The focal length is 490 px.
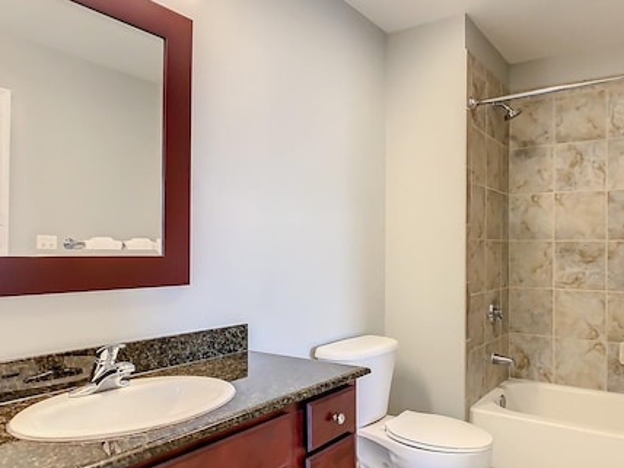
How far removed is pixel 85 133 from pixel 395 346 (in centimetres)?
155

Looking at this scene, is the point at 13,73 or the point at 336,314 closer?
the point at 13,73

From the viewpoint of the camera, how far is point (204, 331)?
174cm

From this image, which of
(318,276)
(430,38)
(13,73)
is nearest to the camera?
(13,73)

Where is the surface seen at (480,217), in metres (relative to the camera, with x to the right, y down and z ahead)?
(0.96, -0.09, 2.71)

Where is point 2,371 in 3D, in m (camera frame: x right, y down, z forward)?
(-0.75, 0.34, 1.26)

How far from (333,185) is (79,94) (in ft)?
3.93

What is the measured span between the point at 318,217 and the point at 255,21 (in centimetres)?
84

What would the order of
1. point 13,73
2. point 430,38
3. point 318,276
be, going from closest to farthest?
point 13,73
point 318,276
point 430,38

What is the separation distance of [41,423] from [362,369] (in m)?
0.89

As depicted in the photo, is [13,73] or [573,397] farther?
[573,397]

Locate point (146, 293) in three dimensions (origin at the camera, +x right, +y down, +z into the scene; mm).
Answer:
(-516, 194, 1603)

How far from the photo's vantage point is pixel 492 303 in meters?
2.83

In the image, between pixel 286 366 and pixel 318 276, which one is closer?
pixel 286 366

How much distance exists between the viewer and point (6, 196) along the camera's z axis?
4.37ft

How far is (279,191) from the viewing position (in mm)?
2095

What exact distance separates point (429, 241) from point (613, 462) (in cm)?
141

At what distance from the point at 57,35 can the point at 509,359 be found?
265 cm

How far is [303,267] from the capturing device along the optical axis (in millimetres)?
2211

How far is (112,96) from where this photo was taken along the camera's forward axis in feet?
5.14

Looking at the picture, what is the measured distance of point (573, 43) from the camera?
9.41ft

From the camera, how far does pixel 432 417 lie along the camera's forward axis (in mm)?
2208

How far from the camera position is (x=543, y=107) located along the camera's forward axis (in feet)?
10.1
